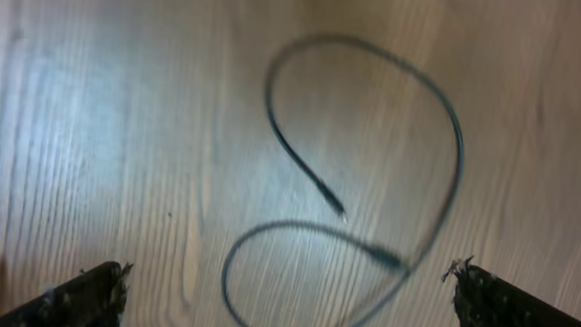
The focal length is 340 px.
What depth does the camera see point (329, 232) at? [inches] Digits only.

13.0

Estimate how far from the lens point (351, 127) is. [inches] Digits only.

12.2

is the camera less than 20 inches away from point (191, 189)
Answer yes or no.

yes

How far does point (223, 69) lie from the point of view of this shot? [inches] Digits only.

11.7

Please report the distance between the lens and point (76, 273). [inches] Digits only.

13.3

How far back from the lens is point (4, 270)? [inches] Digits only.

13.3

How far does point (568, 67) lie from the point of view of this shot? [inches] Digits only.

11.8

